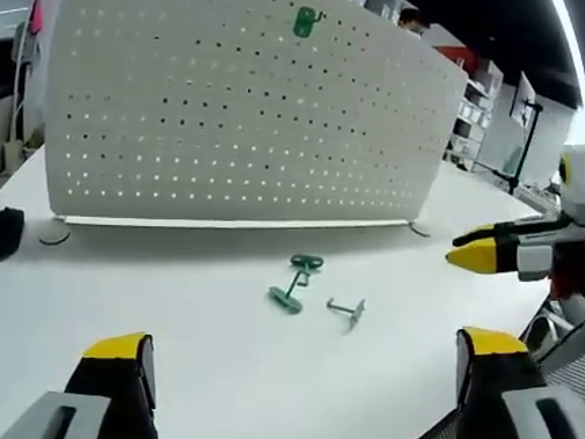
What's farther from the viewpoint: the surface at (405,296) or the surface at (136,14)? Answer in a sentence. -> It's the surface at (405,296).
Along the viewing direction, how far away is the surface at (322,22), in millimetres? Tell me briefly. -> About 321mm from the camera.
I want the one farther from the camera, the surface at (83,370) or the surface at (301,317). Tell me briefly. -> The surface at (301,317), I'd say.
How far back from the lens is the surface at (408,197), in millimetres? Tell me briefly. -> About 579mm from the camera.
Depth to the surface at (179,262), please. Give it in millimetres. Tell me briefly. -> Approximately 336mm.
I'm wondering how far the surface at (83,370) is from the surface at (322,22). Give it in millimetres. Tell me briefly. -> 422mm or so.
